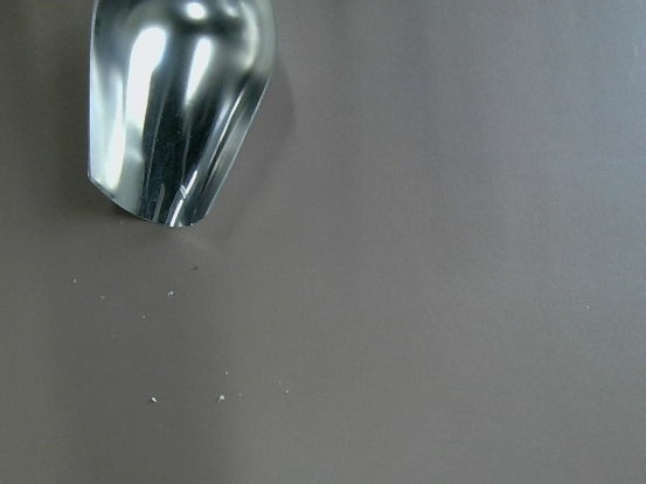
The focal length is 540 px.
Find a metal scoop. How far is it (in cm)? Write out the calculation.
Position in the image: (179, 106)
Edges: (88, 113), (256, 113)
Apparent size = 256 − 88 = 168 px
True size ≈ 8.9 cm
Depth = focal length × true size ÷ apparent size = 540 × 8.9 ÷ 168 = 28.6 cm
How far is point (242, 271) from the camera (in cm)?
31.7
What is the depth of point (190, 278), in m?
0.317
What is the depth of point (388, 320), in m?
0.319
